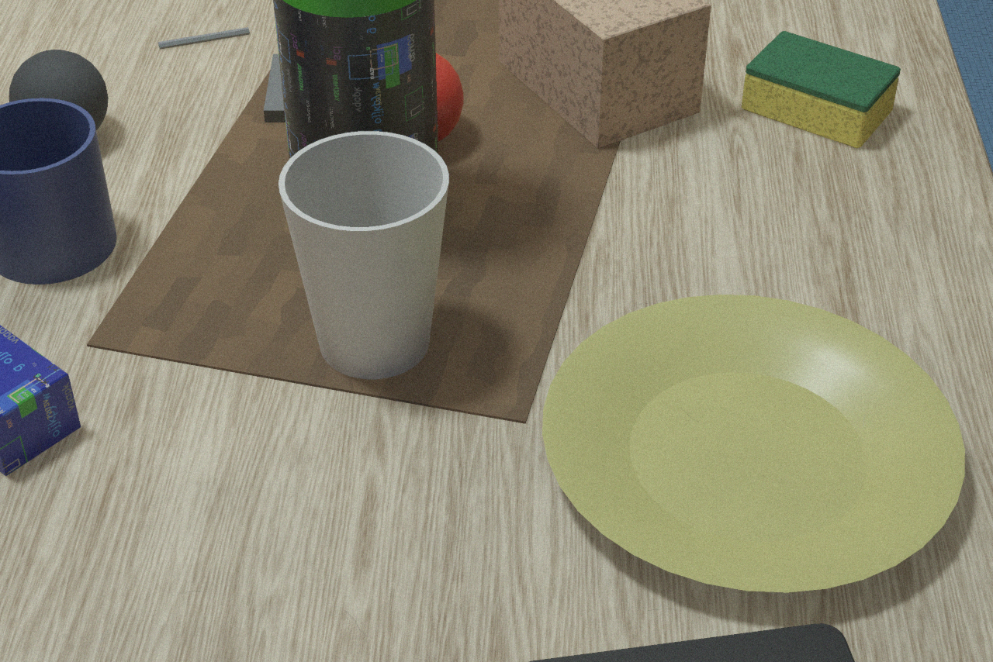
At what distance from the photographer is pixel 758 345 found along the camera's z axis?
855mm

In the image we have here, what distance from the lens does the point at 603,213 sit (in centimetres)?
96.0

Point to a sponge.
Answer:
(820,88)

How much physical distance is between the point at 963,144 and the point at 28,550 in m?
0.62

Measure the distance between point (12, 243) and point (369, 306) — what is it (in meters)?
0.23

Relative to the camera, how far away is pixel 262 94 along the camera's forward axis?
3.464ft

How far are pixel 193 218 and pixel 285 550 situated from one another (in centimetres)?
27.2

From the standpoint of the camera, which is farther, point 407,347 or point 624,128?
point 624,128

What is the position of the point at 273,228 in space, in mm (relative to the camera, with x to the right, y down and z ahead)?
(-133, -61, 946)

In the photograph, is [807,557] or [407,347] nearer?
[807,557]

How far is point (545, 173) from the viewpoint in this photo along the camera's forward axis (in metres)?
0.99

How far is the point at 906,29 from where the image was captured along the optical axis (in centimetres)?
112.4

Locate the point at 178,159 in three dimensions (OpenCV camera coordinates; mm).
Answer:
(-201, -109, 1002)

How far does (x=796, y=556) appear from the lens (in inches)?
29.26

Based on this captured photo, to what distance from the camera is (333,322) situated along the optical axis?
820 millimetres

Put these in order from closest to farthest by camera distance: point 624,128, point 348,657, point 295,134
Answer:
point 348,657 → point 295,134 → point 624,128

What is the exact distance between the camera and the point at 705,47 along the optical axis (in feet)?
3.30

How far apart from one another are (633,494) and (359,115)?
26.1 cm

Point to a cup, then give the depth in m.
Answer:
(372, 265), 0.783 m
